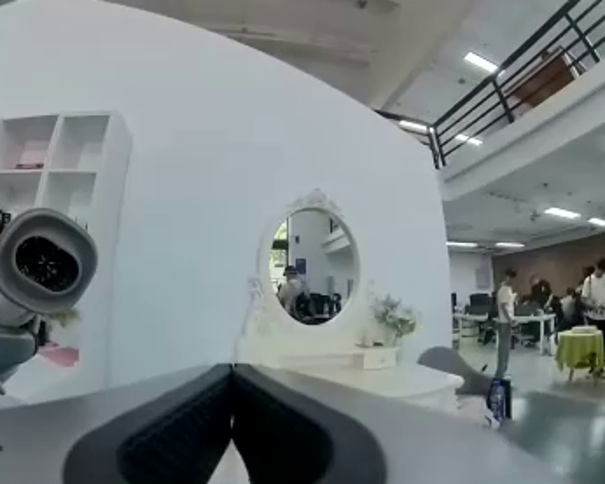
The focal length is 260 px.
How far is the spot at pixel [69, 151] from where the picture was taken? Approx. 0.85 metres
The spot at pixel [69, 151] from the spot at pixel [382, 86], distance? Approx. 5.36 metres
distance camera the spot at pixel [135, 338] Approx. 0.96 metres
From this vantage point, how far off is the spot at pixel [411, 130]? Approx. 4.17 metres
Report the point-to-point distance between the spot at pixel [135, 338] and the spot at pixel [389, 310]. Approx. 1.14 metres
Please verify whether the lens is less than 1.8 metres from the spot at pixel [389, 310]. Yes
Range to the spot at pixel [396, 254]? Approx. 1.41 metres
